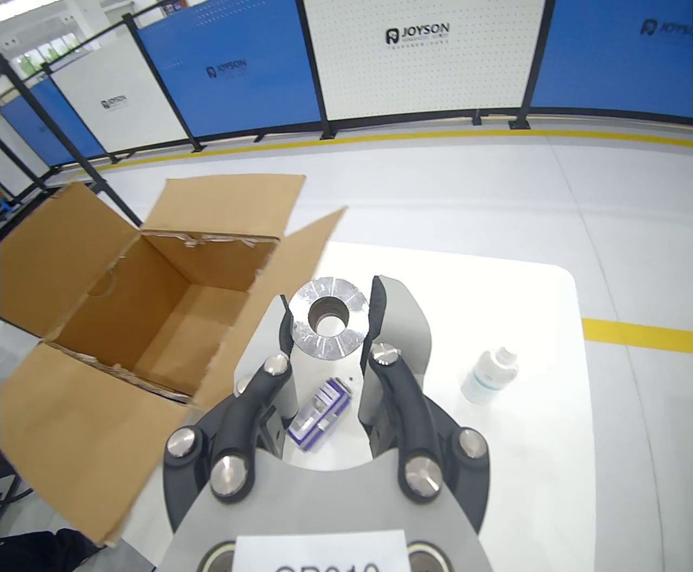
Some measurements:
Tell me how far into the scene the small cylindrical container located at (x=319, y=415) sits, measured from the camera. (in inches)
13
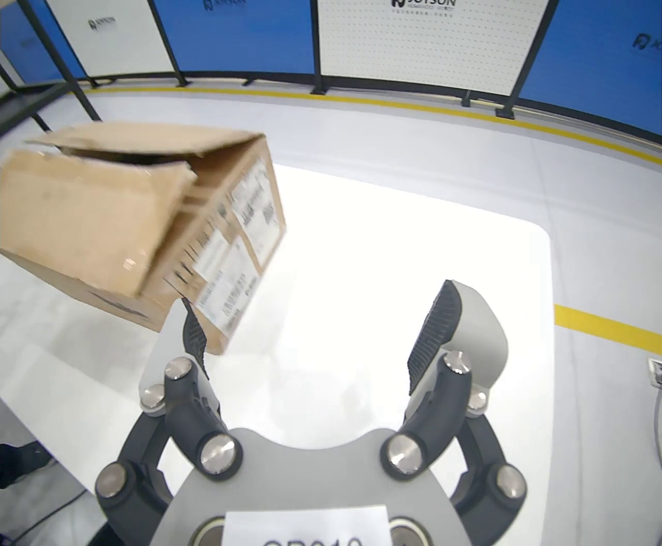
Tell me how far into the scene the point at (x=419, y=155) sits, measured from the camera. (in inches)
62
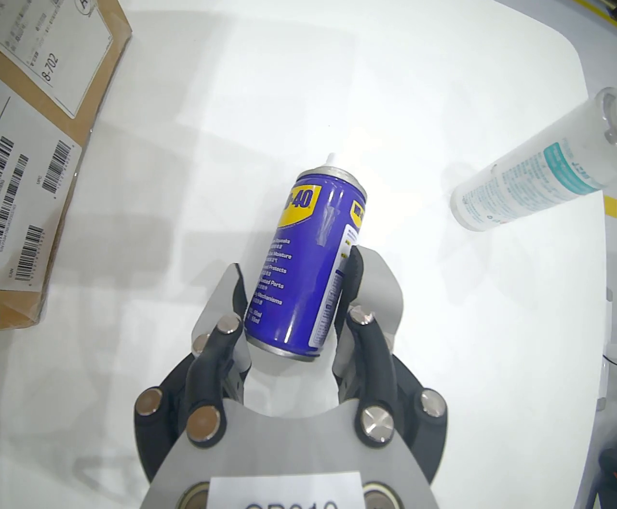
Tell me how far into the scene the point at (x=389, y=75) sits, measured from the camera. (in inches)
7
